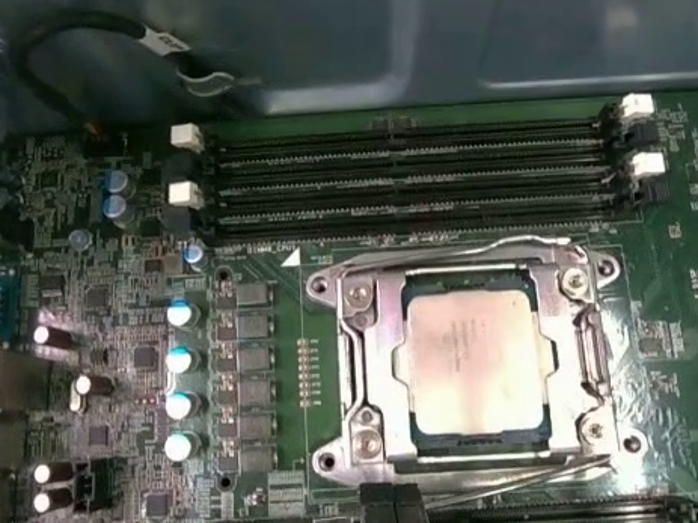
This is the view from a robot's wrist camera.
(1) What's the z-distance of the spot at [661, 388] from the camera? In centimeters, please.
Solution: Approximately 18.6 cm.
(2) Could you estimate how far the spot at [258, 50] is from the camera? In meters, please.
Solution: I'd say 0.184 m.
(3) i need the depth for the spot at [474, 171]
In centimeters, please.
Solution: Roughly 20.5 cm from the viewpoint.
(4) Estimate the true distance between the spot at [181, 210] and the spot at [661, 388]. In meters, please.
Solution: Estimated: 0.162 m.
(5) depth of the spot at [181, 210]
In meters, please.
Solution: 0.192 m, roughly.
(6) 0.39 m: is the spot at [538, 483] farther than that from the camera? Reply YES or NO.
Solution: NO
